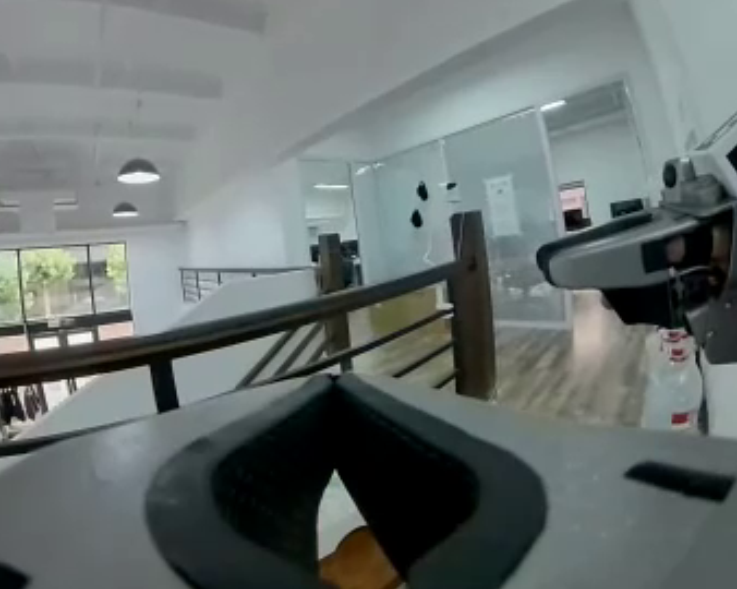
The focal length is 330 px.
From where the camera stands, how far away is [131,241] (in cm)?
562.0

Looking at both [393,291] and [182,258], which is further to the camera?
[182,258]

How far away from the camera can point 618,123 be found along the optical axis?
204.25 inches

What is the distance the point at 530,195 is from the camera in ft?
11.158

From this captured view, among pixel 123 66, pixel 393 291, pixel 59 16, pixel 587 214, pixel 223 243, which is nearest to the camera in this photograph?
pixel 393 291

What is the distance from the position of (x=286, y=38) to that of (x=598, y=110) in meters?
6.161

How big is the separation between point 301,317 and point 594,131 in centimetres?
732.9

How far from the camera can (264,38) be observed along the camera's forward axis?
113.68 inches

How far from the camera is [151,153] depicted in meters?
5.032

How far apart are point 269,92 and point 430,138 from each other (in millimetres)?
2285

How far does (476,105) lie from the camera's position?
313.5 centimetres

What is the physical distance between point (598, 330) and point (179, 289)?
23.313ft

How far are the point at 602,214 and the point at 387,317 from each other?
499.1 cm

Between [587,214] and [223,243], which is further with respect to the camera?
[587,214]

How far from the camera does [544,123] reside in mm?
3102

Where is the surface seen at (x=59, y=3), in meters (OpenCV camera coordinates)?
(-2.928, -2.606, 1.495)

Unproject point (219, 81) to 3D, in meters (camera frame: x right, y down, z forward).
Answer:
(-2.160, -3.040, 3.800)

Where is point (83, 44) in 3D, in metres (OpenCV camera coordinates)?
(-3.239, -2.686, 2.192)

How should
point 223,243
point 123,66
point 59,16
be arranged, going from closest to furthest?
point 59,16 < point 123,66 < point 223,243

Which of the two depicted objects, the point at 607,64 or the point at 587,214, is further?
the point at 587,214

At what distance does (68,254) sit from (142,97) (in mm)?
3977

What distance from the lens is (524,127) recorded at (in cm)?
322.2

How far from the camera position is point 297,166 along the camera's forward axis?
3.826 metres
